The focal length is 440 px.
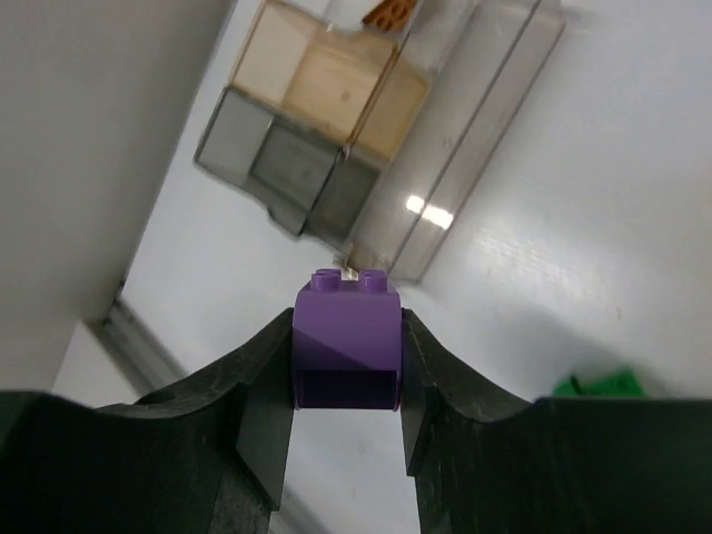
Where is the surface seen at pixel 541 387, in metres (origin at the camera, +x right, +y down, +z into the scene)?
(0.119, 0.084, 0.295)

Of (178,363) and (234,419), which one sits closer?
(234,419)

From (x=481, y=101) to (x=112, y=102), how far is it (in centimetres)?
42.2

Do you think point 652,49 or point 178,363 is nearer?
point 652,49

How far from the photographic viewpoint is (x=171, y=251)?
20.57 inches

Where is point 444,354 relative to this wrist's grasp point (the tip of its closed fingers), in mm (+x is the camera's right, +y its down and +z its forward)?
(24, 2, -48)

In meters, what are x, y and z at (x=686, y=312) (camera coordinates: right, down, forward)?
(0.191, 0.029, 0.257)

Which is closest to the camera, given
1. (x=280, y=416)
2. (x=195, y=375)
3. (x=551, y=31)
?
(x=195, y=375)

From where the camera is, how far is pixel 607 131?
0.945 feet

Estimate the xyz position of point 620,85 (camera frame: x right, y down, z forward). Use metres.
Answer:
(0.169, -0.119, 0.287)

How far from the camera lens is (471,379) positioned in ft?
0.285

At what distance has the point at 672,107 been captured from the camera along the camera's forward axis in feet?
0.887

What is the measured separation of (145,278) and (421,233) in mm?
379

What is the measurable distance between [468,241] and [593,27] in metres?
0.171

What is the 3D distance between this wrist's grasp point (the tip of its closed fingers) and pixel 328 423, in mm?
264

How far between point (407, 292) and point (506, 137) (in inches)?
5.51

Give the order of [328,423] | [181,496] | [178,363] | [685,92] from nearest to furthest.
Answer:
1. [181,496]
2. [685,92]
3. [328,423]
4. [178,363]

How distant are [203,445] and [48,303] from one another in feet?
2.073

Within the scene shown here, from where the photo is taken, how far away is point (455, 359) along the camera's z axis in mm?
99

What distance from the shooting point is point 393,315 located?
128 millimetres

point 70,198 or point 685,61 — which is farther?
point 70,198

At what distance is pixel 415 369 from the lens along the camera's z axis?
0.311 feet

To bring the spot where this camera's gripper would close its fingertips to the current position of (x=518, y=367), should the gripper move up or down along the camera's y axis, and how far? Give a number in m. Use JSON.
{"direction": "down", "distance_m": 0.053}

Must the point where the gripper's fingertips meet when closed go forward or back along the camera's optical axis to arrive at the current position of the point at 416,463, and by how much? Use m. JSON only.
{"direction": "back", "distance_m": 0.063}

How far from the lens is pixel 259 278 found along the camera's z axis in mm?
442

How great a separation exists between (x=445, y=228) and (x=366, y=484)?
218 millimetres

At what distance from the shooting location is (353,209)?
0.365 meters
